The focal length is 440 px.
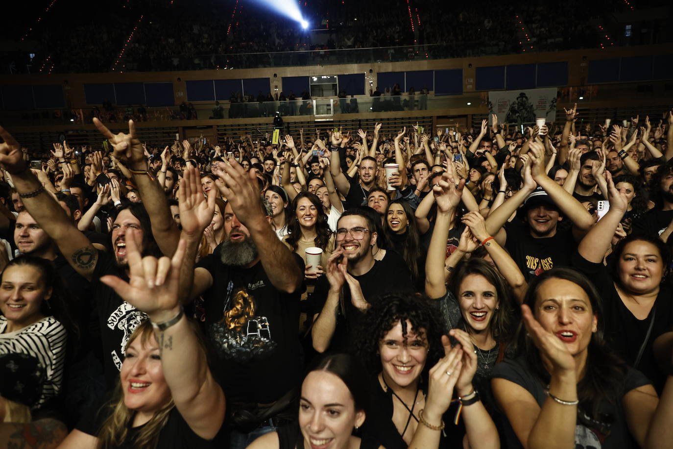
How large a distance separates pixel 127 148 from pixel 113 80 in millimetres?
25989

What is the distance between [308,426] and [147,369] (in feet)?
2.29

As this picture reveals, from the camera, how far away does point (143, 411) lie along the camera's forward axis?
5.96 ft

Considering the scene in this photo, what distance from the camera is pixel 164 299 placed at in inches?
57.0

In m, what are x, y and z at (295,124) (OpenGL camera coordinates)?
(-2.04, 4.91, -21.70)

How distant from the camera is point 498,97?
17797mm

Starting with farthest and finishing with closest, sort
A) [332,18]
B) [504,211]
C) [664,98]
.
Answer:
[332,18]
[664,98]
[504,211]

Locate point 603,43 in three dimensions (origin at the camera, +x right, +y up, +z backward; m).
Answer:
(13.83, 9.34, -22.80)

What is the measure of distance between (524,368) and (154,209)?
2.15 metres

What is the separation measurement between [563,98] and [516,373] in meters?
22.0

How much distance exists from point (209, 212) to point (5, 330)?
4.21ft

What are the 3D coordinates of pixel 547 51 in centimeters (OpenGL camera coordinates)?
(1118, 916, -2336)

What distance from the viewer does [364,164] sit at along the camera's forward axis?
580 centimetres

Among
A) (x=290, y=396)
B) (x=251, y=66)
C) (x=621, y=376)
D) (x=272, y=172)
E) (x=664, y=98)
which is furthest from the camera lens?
(x=251, y=66)

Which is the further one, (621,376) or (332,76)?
(332,76)

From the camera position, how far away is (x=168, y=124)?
22.4 m

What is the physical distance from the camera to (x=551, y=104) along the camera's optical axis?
17000 millimetres

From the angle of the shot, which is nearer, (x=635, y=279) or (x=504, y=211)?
(x=635, y=279)

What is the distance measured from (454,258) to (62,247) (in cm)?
253

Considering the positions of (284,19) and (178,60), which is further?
(284,19)

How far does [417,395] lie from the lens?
84.8 inches

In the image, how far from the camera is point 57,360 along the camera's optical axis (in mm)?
2295

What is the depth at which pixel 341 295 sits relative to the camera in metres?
2.82
